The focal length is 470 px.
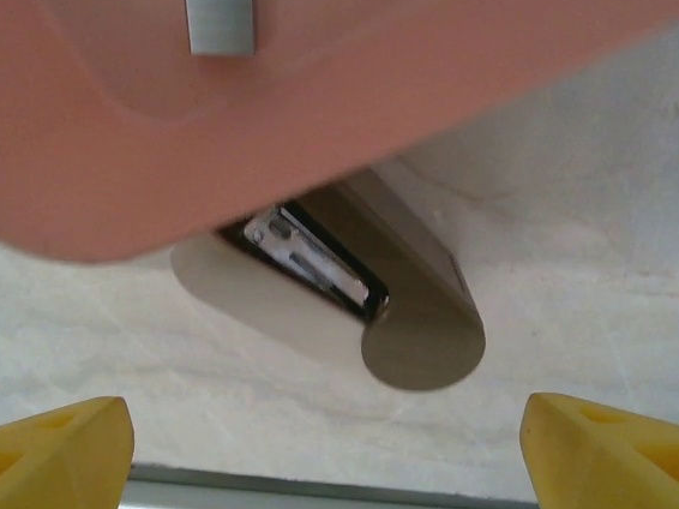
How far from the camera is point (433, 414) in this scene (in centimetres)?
15.1

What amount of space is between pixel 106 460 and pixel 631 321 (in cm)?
13.4

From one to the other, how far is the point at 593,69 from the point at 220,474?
0.164 m

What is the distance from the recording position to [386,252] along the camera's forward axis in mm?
89

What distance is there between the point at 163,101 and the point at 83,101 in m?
0.015

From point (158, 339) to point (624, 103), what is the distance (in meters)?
0.129

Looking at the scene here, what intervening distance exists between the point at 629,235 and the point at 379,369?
0.071 m

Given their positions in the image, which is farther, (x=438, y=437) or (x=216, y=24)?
(x=438, y=437)

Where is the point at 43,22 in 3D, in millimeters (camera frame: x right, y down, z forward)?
(-57, -45, 86)

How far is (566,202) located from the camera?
11.4cm

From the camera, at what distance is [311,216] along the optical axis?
88 millimetres

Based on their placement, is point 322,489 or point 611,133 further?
point 322,489

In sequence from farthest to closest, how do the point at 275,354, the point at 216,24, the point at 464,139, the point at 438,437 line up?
the point at 438,437 > the point at 275,354 > the point at 464,139 > the point at 216,24

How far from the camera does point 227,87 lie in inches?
3.64

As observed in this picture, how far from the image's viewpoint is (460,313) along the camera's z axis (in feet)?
0.316

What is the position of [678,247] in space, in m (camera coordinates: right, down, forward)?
(0.085, -0.002, 0.121)

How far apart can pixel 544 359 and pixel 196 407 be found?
106mm

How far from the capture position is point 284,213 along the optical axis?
0.089 metres

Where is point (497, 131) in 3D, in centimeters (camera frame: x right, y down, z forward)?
(3.5, -2.7, 10.4)

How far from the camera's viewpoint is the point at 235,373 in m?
0.140

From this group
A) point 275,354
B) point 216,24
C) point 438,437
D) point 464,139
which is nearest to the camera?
point 216,24

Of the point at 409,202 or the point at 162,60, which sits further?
the point at 409,202

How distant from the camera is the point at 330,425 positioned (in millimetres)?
152
